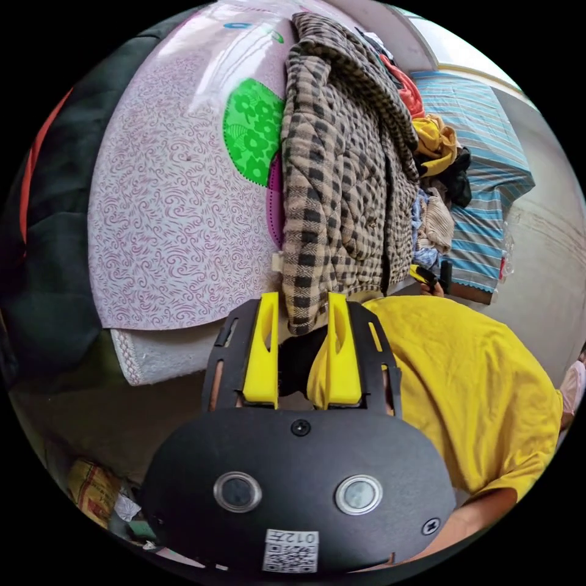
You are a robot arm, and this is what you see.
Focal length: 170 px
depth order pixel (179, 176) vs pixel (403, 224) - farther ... Pixel (403, 224).
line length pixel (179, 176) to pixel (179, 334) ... 11 cm.
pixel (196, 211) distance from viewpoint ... 8 cm.
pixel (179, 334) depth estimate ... 11 cm.
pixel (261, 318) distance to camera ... 10 cm.
